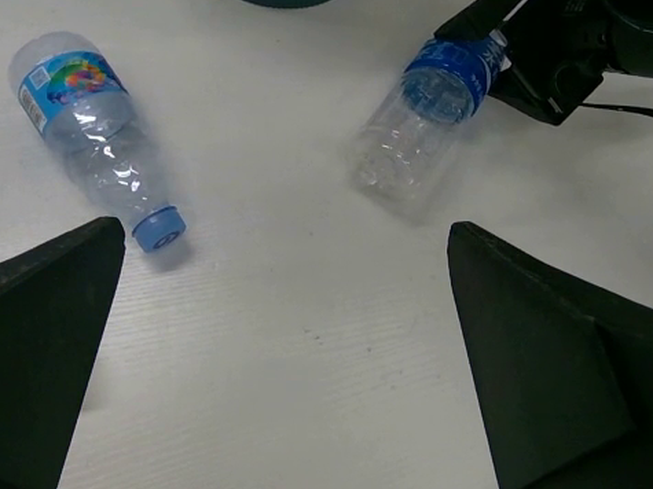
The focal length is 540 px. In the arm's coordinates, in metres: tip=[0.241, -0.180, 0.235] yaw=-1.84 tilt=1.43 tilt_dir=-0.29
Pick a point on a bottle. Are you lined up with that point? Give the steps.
Bottle: at (425, 120)
Where the gripper would land, going straight down: (230, 377)
Offset right in the image ≈ 0.142 m
Offset up in the image ≈ 0.200 m
Image right, in the arm's axes = (cos(yaw), sin(yaw)) = (cos(-1.84), sin(-1.84)) = (-0.266, -0.964)
Image up, in the arm's axes = (-sin(yaw), cos(yaw)) = (0.964, -0.266)
Move = offset right × image right + offset up × image up = 0.142 × (-0.266, -0.964) + 0.200 × (0.964, -0.266) = (0.155, -0.190) m
Target = tip + move = (0.241, -0.180) + (0.155, -0.190) = (0.396, -0.370) m
Distance to move = √(0.155² + (-0.190)²) = 0.245 m
Lined up (within 0.02 m)? 0.245 ≥ 0.02, so no
